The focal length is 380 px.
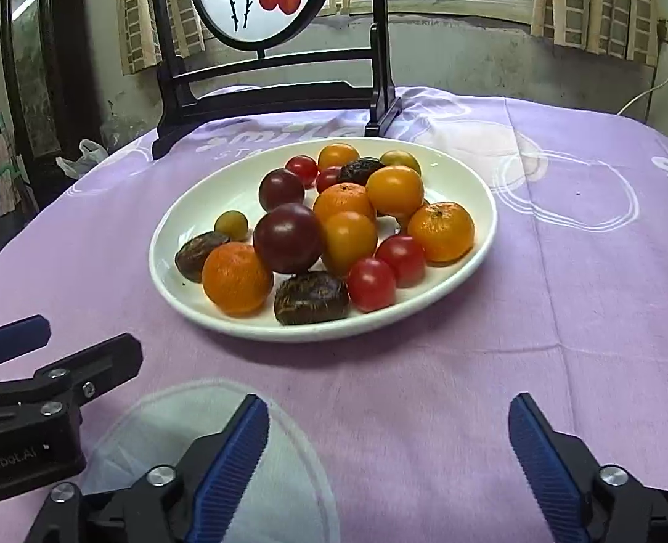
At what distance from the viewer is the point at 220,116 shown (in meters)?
0.542

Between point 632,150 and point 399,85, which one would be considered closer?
point 632,150

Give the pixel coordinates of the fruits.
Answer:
(326, 232)

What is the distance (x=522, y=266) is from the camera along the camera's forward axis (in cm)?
24.0

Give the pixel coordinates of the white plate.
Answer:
[468, 262]

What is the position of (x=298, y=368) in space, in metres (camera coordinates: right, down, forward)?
(-0.020, 0.053, 0.203)

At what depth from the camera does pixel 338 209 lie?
0.832 feet

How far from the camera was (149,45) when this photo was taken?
0.903 meters

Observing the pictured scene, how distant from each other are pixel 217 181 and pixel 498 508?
13.08 inches

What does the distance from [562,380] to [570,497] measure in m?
0.129

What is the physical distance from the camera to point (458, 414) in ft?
0.552

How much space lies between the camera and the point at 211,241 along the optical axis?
0.255m

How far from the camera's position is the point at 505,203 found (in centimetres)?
29.8

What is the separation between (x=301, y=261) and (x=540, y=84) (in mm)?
1020

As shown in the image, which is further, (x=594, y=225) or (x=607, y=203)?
(x=607, y=203)

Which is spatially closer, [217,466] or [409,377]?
[217,466]

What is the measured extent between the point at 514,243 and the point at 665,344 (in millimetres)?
134

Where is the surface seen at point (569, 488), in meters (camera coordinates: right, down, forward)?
(0.051, 0.048, 0.062)

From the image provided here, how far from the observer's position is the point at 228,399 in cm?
19.4
